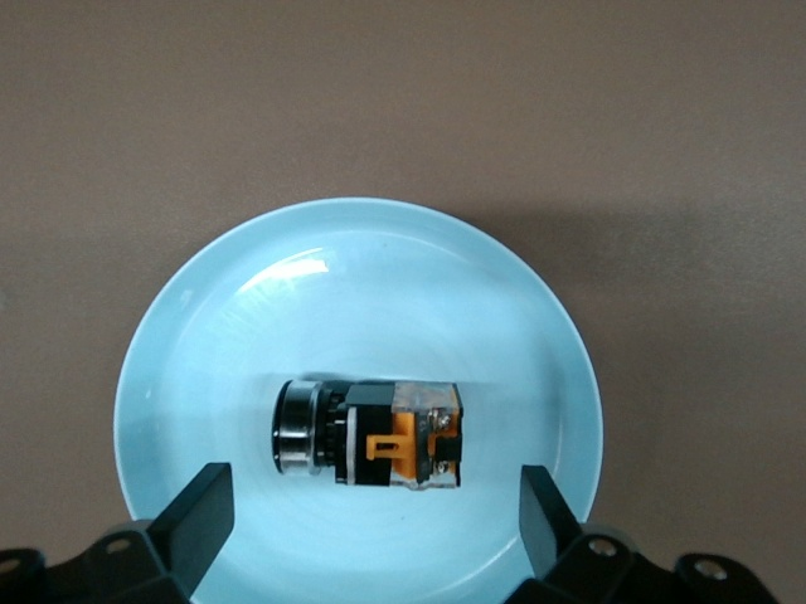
Operator: Left or right: which way must the jaws travel to line up with the light blue plate at (x=334, y=288)?
Robot: left
Operator: Please tell me if, in the camera image, the end effector must shift up or down to be aimed at the light blue plate at (x=334, y=288).
Robot: up
Operator: Tell me the along-axis distance from the gripper's tips to the light blue plate at (x=334, y=288). Roughly is fine.
Robot: 0.03 metres
